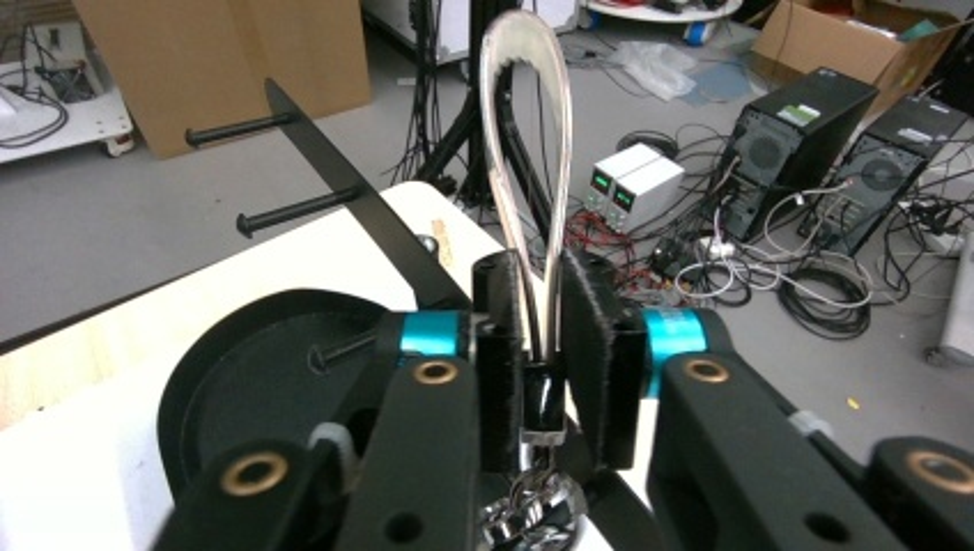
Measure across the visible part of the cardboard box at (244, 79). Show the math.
Real span ≈ 74.2 cm
Opposite edges: (116, 79), (368, 79)
Apparent span = 368 - 116 = 252 px
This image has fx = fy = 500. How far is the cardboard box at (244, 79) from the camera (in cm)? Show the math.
Distance from the camera = focal length · real span / apparent span = 500 · 74.2 / 252 = 147.2 cm
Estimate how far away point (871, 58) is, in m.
1.743
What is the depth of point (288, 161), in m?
1.588
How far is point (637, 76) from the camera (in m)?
2.089
